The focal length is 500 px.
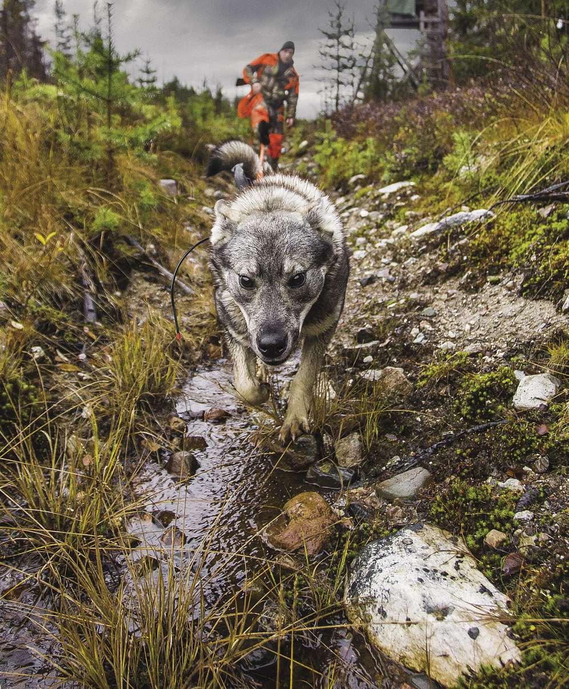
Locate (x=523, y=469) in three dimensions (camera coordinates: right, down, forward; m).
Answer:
(1.27, 0.66, 2.69)

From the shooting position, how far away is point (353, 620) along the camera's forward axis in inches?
89.1

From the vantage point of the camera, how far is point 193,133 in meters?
10.3

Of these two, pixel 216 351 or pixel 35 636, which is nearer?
pixel 35 636

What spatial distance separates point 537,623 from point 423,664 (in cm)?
48

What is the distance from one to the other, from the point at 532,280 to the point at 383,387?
1.40m

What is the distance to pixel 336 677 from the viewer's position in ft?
6.66

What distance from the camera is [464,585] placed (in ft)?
7.22

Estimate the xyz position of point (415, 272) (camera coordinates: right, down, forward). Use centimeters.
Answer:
(134, -74, 517)

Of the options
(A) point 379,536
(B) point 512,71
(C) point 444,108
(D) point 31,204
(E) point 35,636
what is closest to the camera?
(E) point 35,636

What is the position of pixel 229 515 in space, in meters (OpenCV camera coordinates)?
(-0.32, 1.01, 2.99)

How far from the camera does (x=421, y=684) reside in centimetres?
199

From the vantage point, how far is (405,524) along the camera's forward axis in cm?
267

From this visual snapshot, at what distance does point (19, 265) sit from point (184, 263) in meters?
2.12

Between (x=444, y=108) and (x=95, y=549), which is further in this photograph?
(x=444, y=108)

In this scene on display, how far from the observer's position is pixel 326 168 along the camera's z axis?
380 inches

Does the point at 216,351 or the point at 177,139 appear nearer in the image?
the point at 216,351

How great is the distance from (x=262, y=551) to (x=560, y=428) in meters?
1.74

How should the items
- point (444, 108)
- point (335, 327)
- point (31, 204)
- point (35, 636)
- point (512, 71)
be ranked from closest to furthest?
1. point (35, 636)
2. point (335, 327)
3. point (31, 204)
4. point (512, 71)
5. point (444, 108)

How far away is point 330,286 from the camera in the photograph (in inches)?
148

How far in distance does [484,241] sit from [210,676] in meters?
3.99

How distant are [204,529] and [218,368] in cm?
220

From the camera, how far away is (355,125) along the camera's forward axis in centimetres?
1056
